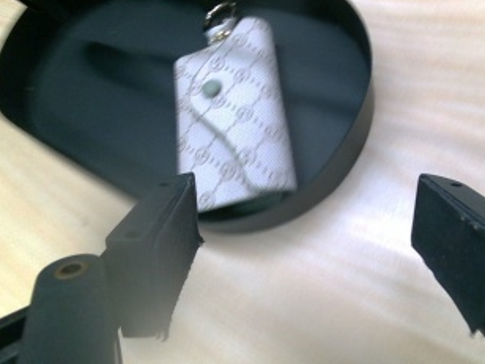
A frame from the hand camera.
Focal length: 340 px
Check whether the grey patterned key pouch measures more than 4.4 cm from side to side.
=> Yes.
